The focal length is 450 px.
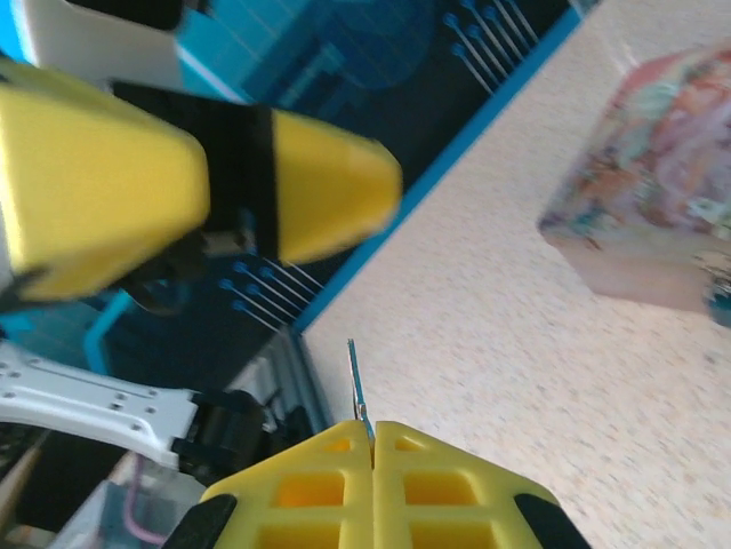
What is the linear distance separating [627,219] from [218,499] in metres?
0.301

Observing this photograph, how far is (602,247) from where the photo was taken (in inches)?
11.71

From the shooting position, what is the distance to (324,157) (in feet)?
0.504

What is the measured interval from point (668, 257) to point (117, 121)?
291 mm

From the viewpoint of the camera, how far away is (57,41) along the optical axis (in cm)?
13.8

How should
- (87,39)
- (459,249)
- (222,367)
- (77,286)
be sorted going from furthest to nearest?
(222,367), (459,249), (87,39), (77,286)

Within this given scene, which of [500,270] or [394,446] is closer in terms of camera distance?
[394,446]

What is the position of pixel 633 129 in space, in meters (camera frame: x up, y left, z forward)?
(0.110, -0.196, 0.326)

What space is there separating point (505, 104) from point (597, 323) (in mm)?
455

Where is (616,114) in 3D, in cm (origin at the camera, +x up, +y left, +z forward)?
(12.9, -19.7, 35.0)

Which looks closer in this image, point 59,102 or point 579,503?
point 59,102

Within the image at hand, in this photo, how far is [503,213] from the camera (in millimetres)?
526

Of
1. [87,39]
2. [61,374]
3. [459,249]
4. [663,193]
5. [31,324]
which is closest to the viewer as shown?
[87,39]

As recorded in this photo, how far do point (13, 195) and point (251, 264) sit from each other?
26.02 inches

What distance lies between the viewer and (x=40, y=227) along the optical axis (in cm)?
8.1

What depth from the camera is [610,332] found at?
0.344 m

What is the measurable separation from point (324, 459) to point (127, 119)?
0.072 m

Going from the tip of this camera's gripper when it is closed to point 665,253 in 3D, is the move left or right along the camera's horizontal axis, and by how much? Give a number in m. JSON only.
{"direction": "right", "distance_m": 0.176}

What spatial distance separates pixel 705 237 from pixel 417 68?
556 millimetres

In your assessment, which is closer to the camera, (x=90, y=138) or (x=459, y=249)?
(x=90, y=138)

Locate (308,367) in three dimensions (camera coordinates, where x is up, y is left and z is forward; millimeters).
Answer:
(-126, 83, 640)

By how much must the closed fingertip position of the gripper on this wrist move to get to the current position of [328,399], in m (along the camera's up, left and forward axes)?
(-0.117, 0.050, 0.469)

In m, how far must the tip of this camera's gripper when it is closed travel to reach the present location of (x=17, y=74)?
0.108

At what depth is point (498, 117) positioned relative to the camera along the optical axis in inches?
26.26

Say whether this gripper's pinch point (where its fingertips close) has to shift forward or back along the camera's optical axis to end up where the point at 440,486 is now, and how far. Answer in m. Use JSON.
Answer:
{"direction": "back", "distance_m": 0.020}

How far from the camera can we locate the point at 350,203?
15.3cm

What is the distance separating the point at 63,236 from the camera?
0.267 ft
